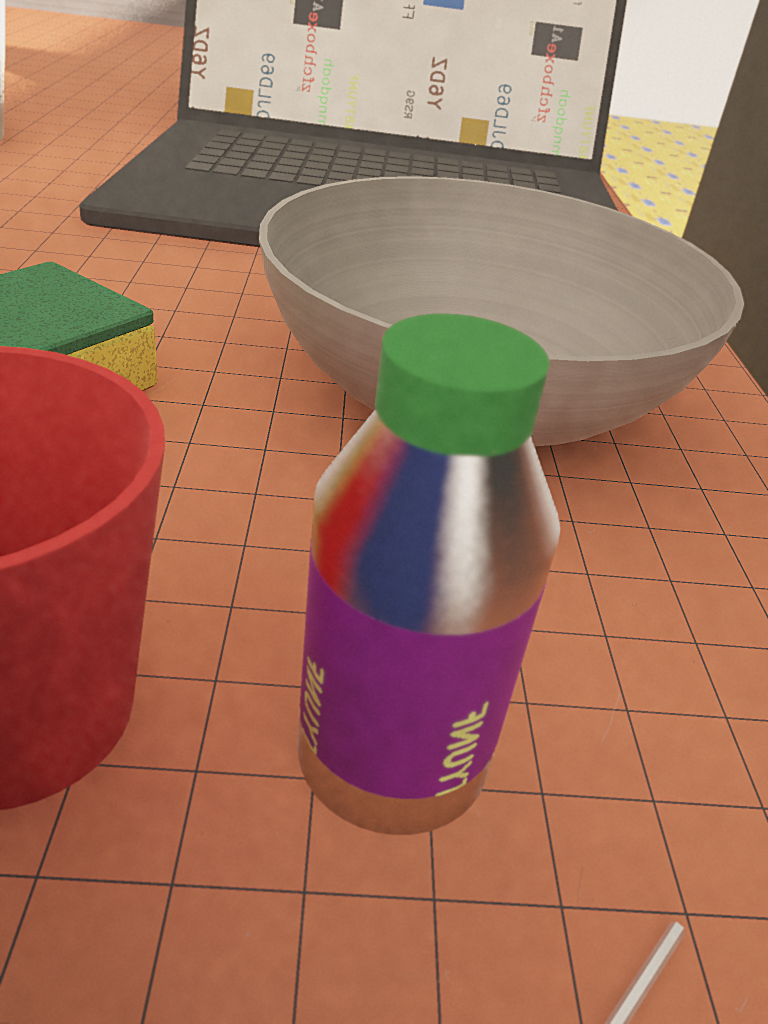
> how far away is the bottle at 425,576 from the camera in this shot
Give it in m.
Its depth is about 0.148 metres.
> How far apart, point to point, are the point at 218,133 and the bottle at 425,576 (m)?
It comes to 0.588 metres.
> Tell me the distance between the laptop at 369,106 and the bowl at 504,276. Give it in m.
Somewhere around 0.322 metres.
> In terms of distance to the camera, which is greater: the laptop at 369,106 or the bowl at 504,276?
It would be the laptop.
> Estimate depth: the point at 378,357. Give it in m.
Close to 0.274 metres.
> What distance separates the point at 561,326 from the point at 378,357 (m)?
About 0.163 metres, straight-line.
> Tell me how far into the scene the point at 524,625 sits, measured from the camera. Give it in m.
The point at 524,625 sits about 0.166 metres away.
